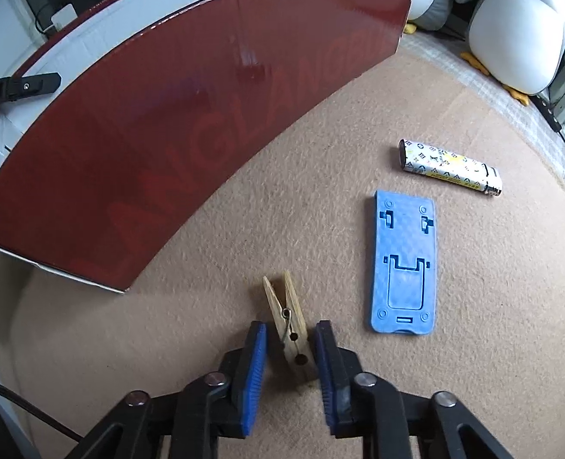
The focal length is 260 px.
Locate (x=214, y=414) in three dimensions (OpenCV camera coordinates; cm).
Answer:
(-2.0, 5.1, 5.9)

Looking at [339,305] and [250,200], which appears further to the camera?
[250,200]

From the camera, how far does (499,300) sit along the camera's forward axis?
0.393 feet

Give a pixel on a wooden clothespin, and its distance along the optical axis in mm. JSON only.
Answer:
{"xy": [289, 327], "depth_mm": 116}

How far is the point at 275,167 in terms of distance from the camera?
156mm

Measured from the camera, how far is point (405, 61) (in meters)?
0.205

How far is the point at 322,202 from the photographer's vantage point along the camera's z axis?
146mm

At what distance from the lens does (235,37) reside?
0.084 metres

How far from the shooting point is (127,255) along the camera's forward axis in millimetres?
115

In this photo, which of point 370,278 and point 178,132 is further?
point 370,278

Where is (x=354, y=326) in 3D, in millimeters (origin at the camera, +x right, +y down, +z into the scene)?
(36, 47, 121)

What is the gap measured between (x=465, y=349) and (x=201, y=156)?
175mm

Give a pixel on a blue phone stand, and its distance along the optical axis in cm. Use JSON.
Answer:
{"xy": [405, 263], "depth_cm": 12.6}

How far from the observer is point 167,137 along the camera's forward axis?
0.095 meters

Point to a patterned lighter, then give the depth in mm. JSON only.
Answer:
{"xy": [450, 167], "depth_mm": 142}

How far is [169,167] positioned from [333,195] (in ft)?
0.290

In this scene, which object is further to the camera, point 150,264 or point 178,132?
point 150,264

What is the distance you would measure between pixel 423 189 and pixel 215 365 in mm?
157

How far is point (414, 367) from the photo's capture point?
111mm

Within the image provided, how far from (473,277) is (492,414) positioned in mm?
92
